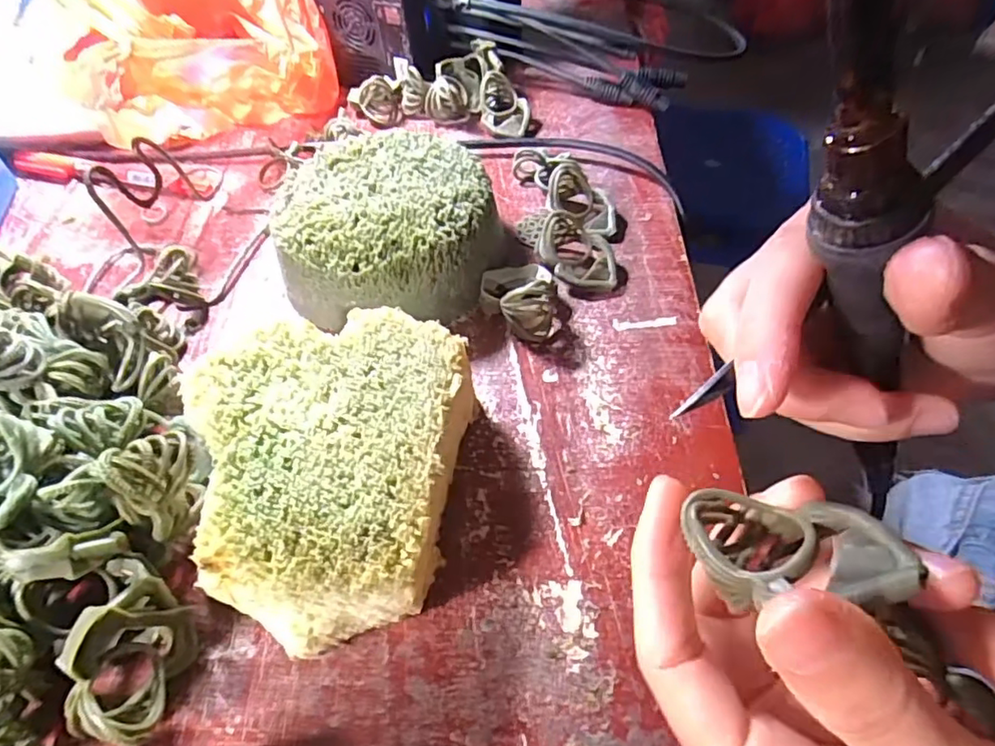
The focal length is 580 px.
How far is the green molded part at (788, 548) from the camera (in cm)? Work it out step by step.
Opposite edges: (691, 553), (916, 553)
Physical span ≈ 4.8 cm
Span in pixels = 916 - 691 = 225 px
Distance from the camera = focal length · physical span / span in pixels = 580 · 4.8 / 225 = 12.4 cm
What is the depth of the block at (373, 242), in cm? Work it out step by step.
Opposite edges: (269, 229), (505, 229)
Physical span ≈ 11.5 cm
Span in pixels = 505 - 269 = 236 px
Distance from the camera = focal length · physical span / span in pixels = 580 · 11.5 / 236 = 28.3 cm
